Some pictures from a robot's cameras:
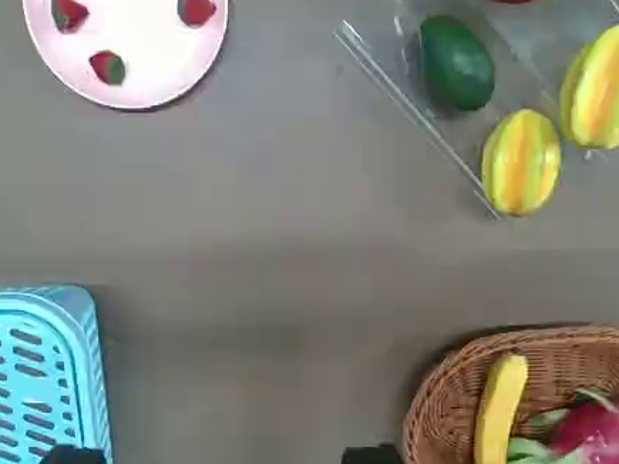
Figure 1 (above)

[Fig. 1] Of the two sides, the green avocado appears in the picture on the right.
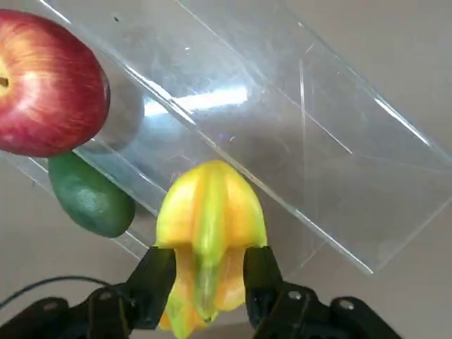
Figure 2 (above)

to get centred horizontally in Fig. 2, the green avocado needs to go right.
